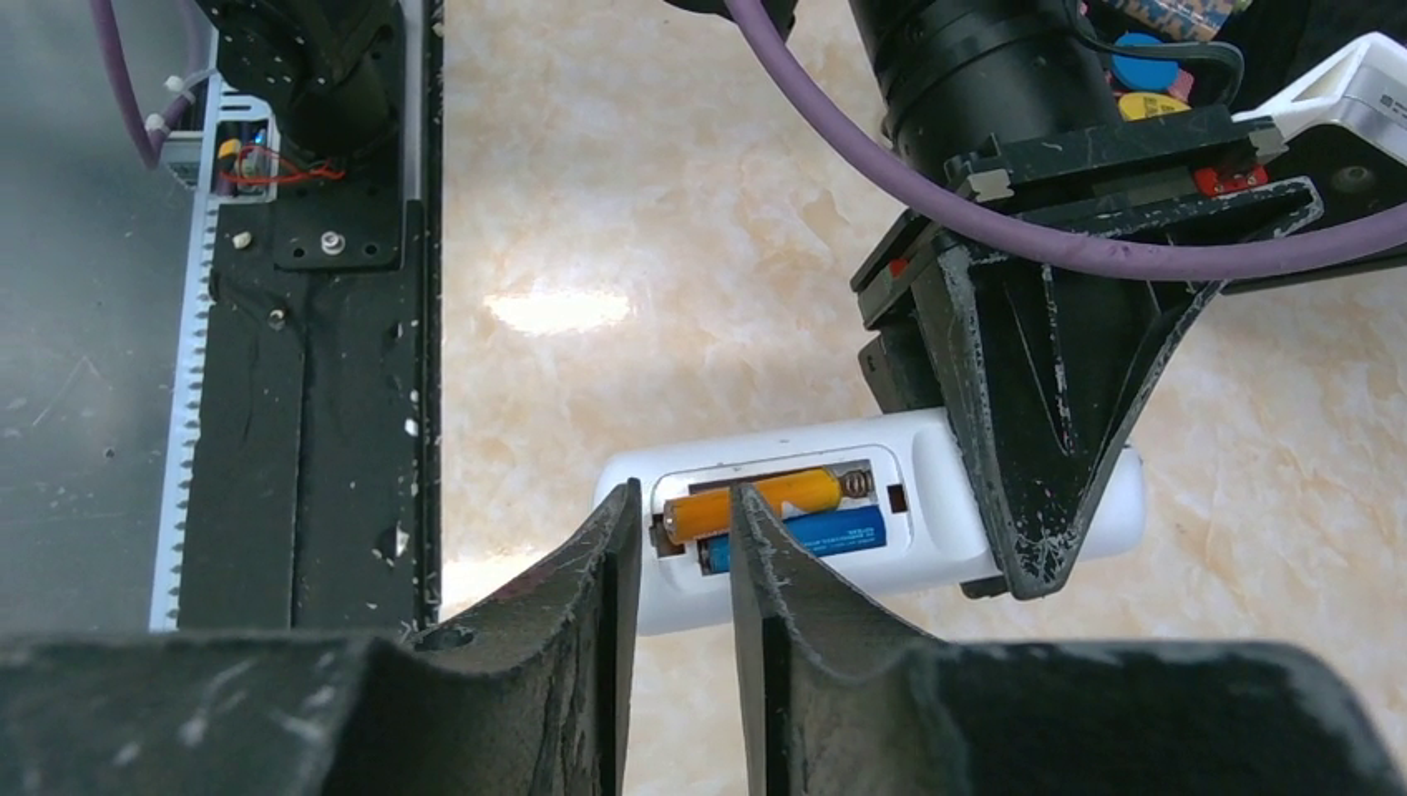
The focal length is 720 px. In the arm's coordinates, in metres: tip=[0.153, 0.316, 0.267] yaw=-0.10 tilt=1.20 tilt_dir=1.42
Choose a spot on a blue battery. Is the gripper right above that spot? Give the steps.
Blue battery: at (823, 534)
Going straight down, the gripper lands at: (676, 514)
Error right in the image ≈ 0.035 m
Error up in the image ≈ -0.004 m
Image right, in the arm's axes = (cos(yaw), sin(yaw)) = (cos(-0.10), sin(-0.10)) = (0.995, -0.100)
Image up, in the arm's axes = (-sin(yaw), cos(yaw)) = (0.100, 0.995)
Move = error right × image right + error up × image up = 0.035 × (0.995, -0.100) + (-0.004) × (0.100, 0.995) = (0.034, -0.007) m
Goal = tip + move = (0.153, 0.316) + (0.034, -0.007) = (0.187, 0.309) m
Length of the move = √(0.034² + (-0.007)²) = 0.035 m
Lined up (within 0.02 m)? 0.035 ≥ 0.02, so no
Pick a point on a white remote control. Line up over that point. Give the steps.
White remote control: at (928, 498)
Going straight down, the gripper lands at: (676, 514)
Error right in the image ≈ 0.062 m
Error up in the image ≈ 0.005 m
Image right, in the arm's axes = (cos(yaw), sin(yaw)) = (cos(-0.10), sin(-0.10)) = (0.995, -0.100)
Image up, in the arm's axes = (-sin(yaw), cos(yaw)) = (0.100, 0.995)
Move = error right × image right + error up × image up = 0.062 × (0.995, -0.100) + 0.005 × (0.100, 0.995) = (0.062, -0.001) m
Goal = tip + move = (0.153, 0.316) + (0.062, -0.001) = (0.215, 0.315) m
Length of the move = √(0.062² + (-0.001)²) = 0.062 m
Lined up already (within 0.02 m)? 0.062 ≥ 0.02, so no
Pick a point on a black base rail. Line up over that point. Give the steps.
Black base rail: at (307, 332)
Going straight down, the gripper lands at: (676, 514)
Error right in the image ≈ -0.186 m
Error up in the image ≈ 0.139 m
Image right, in the arm's axes = (cos(yaw), sin(yaw)) = (cos(-0.10), sin(-0.10)) = (0.995, -0.100)
Image up, in the arm's axes = (-sin(yaw), cos(yaw)) = (0.100, 0.995)
Move = error right × image right + error up × image up = -0.186 × (0.995, -0.100) + 0.139 × (0.100, 0.995) = (-0.171, 0.157) m
Goal = tip + move = (0.153, 0.316) + (-0.171, 0.157) = (-0.018, 0.473) m
Length of the move = √((-0.171)² + 0.157²) = 0.232 m
Lined up already (within 0.02 m)? 0.232 ≥ 0.02, so no
